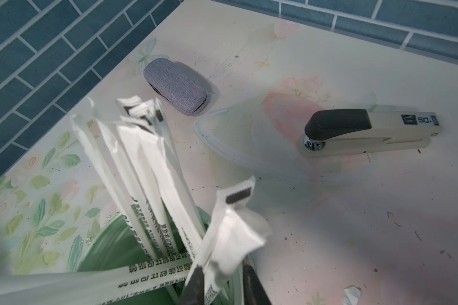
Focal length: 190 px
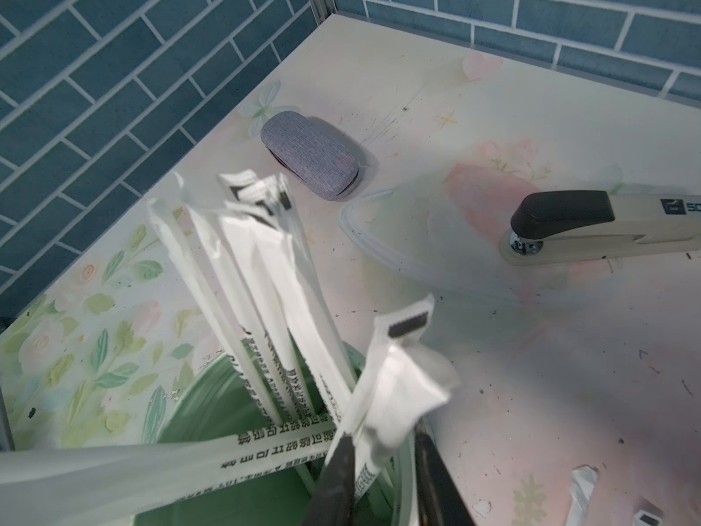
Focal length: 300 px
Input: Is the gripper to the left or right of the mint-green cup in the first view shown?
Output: right
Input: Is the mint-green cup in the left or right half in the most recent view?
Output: left
